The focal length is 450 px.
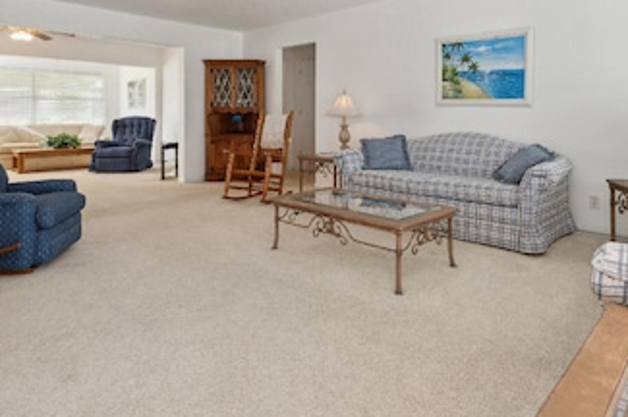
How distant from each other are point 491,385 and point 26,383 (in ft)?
5.77

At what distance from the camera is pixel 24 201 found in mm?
3115

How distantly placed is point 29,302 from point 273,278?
4.24ft

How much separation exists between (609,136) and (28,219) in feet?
14.1

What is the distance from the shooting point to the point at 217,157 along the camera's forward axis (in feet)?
22.6

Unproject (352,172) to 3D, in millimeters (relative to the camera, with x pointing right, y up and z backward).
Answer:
(420, 389, -4427)

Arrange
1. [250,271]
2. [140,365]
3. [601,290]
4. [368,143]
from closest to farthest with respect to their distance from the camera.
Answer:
[601,290] < [140,365] < [250,271] < [368,143]

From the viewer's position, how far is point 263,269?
3115 millimetres

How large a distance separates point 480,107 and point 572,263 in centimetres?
185

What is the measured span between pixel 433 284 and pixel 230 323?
1.17 m

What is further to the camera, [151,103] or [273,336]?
[151,103]

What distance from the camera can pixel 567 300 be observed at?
242 cm

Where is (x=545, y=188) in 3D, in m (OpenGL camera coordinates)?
(1.73, 0.16, -3.12)

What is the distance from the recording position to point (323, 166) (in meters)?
5.57

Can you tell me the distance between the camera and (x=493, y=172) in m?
3.81

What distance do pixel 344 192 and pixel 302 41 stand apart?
3184 mm

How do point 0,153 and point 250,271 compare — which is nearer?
point 250,271

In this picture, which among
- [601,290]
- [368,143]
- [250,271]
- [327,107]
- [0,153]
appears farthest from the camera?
[0,153]

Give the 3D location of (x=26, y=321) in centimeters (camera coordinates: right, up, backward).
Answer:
(-137, -51, -254)

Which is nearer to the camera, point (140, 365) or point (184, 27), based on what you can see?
point (140, 365)

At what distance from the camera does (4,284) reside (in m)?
3.09

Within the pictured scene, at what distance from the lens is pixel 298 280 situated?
9.47 ft

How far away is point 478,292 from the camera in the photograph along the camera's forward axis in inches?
102
